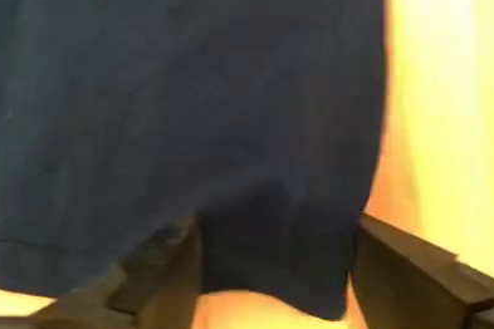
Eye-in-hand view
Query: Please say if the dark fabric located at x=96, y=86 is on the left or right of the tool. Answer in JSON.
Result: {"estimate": "left"}
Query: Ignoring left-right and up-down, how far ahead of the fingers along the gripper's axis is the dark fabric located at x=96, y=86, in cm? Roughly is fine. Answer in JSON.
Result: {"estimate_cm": 3}
